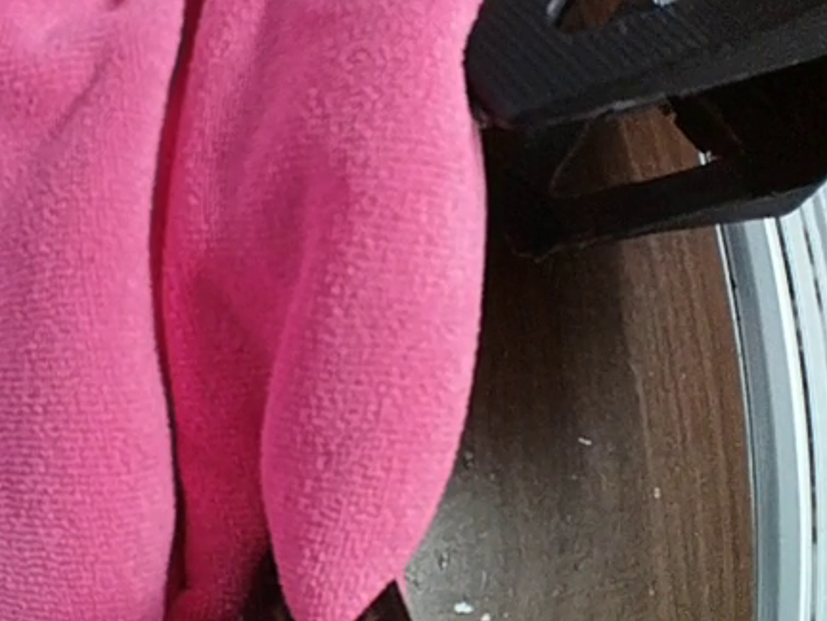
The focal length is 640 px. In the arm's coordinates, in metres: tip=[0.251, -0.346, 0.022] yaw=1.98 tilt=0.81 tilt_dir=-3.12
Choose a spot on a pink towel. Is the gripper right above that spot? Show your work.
Pink towel: at (75, 230)
Where the gripper would land: (288, 561)
Gap right in the image ≈ -0.042 m
Gap up in the image ≈ 0.051 m
Image right, in the arm's axes = (cos(yaw), sin(yaw)) = (cos(1.98), sin(1.98)) = (-0.398, 0.917)
Image up, in the arm's axes = (-sin(yaw), cos(yaw)) = (-0.917, -0.398)
Move = gap right × image right + gap up × image up = -0.042 × (-0.398, 0.917) + 0.051 × (-0.917, -0.398) = (-0.030, -0.059) m
Target = tip + move = (0.251, -0.346) + (-0.030, -0.059) = (0.221, -0.405) m
Distance to move = √((-0.030)² + (-0.059)²) = 0.066 m
Lined up (within 0.02 m)? 0.066 ≥ 0.02, so no
